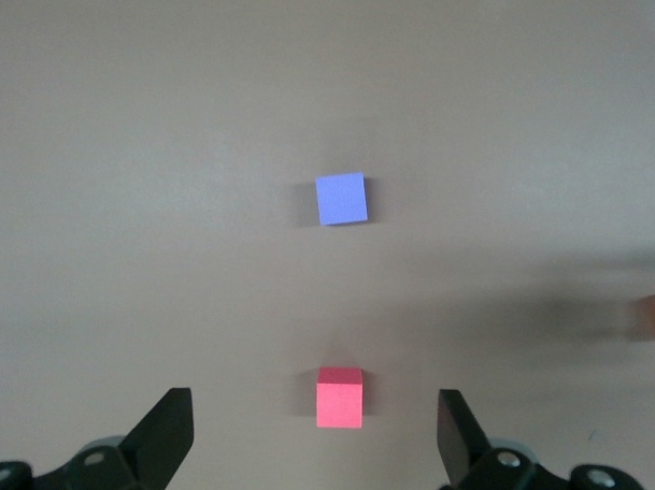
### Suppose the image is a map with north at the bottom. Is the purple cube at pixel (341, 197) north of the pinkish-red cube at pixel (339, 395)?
No

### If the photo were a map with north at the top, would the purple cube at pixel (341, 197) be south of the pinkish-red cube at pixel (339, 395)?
No

